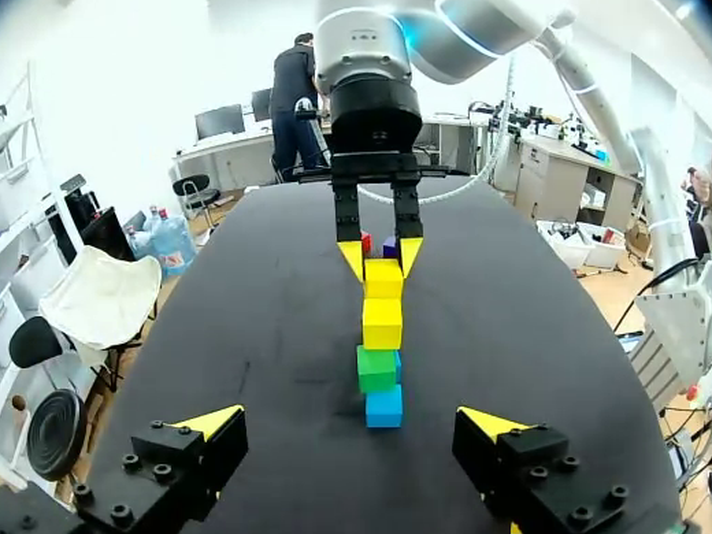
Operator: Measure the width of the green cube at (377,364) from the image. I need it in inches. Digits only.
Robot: 1.2
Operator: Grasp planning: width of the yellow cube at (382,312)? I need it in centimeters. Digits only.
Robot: 3.0
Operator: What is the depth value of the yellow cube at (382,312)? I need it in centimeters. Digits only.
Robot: 23.2
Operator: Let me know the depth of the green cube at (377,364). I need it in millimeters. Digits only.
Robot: 230
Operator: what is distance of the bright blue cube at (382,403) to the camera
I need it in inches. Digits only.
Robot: 9.2
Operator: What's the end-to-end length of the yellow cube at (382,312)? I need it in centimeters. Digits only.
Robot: 4.2
